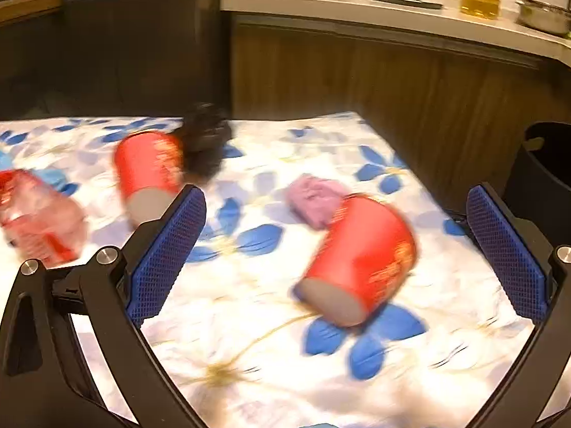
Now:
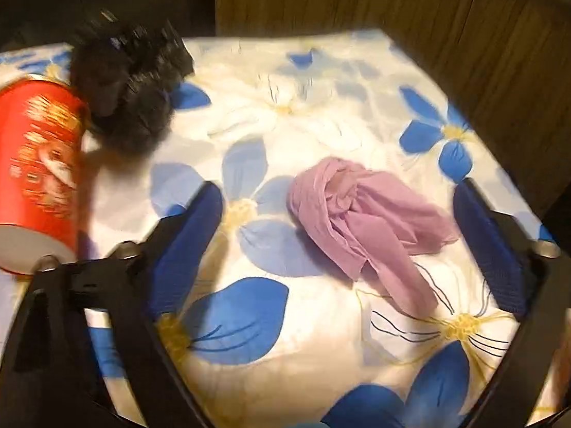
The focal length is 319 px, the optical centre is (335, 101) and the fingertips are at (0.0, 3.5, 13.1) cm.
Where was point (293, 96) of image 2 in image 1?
[291, 153]
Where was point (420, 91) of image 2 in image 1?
[374, 148]
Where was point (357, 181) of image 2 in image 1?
[319, 183]
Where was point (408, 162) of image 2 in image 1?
[357, 184]
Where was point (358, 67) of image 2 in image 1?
[334, 136]
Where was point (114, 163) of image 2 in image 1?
[192, 180]
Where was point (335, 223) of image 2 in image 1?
[306, 201]
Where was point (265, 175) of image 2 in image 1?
[275, 187]
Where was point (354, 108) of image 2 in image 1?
[328, 158]
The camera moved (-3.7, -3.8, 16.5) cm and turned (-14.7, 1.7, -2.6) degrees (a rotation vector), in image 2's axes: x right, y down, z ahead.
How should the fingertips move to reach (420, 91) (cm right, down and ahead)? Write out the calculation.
In image 1: (374, 148)
Lens distortion: small
Without the rotation = (374, 148) rotated by (14.7, -1.7, 2.6) degrees = (364, 67)
Disparity in x = 364 - 420 = -56 px
Pixels from centre = 364 - 335 = 29 px
Depth = (focal length * move right - pixels from centre * move ahead) / disparity = (319 * (-3.7) - 29 * 16.5) / (-56) = (-1180.3 - 478.5) / (-56) = -1658.8 / (-56) = 29.6 cm
Right of the camera = (x - centre x) * depth / focal length = (420 - 335) * 29.6 / 319 = 7.9 cm
Down from the camera = (y - centre y) * depth / focal length = (91 - 101) * 29.6 / 319 = -0.9 cm
From the fingertips = (right, down, depth) - fingertips = (7.9, -0.9, 29.6) - (0.0, 3.5, 13.1) = (7.9, -4.4, 16.5) cm
Is that point where the fingertips would close? no
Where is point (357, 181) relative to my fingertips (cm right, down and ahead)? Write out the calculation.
In image 1: (319, 183)
Lens distortion: small
Without the rotation = (319, 183) rotated by (14.7, -1.7, 2.6) degrees = (308, 99)
Disparity in y = 99 - 181 = -82 px
Pixels from centre = 99 - 101 = -2 px
Depth = (focal length * move down - pixels from centre * move ahead) / disparity = (319 * (-3.8) - (-2) * 16.5) / (-82) = (-1212.2 - (-33)) / (-82) = -1179.2 / (-82) = 14.4 cm
Right of the camera = (x - centre x) * depth / focal length = (357 - 335) * 14.4 / 319 = 1.0 cm
Down from the camera = (y - centre y) * depth / focal length = (181 - 101) * 14.4 / 319 = 3.6 cm
From the fingertips = (right, down, depth) - fingertips = (1.0, 3.6, 14.4) - (0.0, 3.5, 13.1) = (1.0, 0.1, 1.3) cm
Is that point where the fingertips would close? maybe
